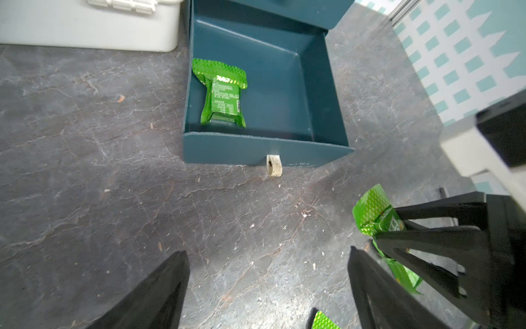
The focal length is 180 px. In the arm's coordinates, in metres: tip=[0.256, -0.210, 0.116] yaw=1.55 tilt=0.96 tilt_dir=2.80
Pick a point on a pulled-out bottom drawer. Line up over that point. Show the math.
Pulled-out bottom drawer: at (318, 93)
Spot straight below the gripper: (222, 256)
Error right in the image ~ 0.120 m
Error up in the image ~ 0.209 m
Image right, in the arm's axes = (cos(yaw), sin(yaw)) = (cos(1.55), sin(1.55)) = (0.021, 1.000)
Image up, in the arm's axes = (-sin(yaw), cos(yaw)) = (-1.000, 0.021)
Move = error right * image right + error up * image up = 0.120 * (0.021, 1.000) + 0.209 * (-1.000, 0.021) = (-0.206, 0.124) m
New position = tip + move = (0.256, -0.210) + (-0.206, 0.124) = (0.050, -0.086) m
Length of the move = sqrt((-0.206)**2 + 0.124**2) = 0.240 m
Already lined up (within 0.02 m)? 0.240 >= 0.02, so no
